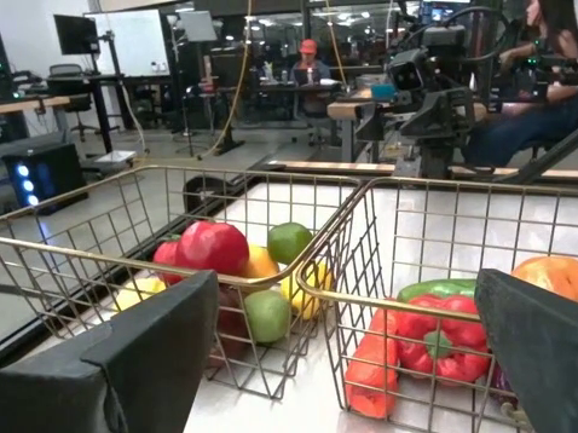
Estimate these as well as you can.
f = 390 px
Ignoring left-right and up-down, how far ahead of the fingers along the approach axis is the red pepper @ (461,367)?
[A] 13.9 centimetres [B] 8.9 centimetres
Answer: [A]
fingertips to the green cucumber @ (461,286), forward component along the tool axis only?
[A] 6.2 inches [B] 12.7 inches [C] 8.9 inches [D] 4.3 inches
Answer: [C]
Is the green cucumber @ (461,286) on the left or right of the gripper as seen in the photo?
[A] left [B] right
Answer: [B]
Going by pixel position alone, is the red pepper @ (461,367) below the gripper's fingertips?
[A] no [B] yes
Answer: [B]
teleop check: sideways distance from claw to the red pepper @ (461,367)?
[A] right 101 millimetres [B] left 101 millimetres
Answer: [A]
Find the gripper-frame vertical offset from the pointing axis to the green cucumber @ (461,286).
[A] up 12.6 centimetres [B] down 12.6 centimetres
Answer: [B]
